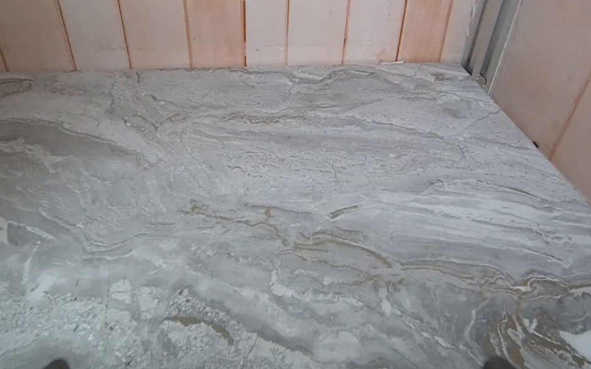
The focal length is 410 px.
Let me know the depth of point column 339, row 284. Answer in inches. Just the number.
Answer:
9.8
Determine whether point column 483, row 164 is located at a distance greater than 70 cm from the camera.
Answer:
No
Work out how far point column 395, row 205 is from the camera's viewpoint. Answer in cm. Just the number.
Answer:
30.0
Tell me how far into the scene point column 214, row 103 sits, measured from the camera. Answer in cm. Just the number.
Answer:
39.6
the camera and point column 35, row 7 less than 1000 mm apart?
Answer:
Yes
